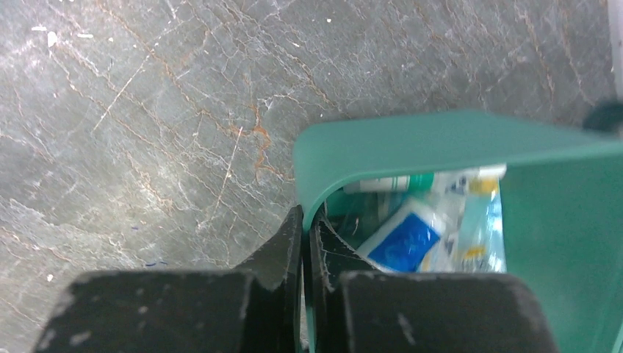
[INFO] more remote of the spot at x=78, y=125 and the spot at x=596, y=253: The spot at x=78, y=125
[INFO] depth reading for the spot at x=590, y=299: 17.0 cm
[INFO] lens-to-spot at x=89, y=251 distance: 22.1 cm
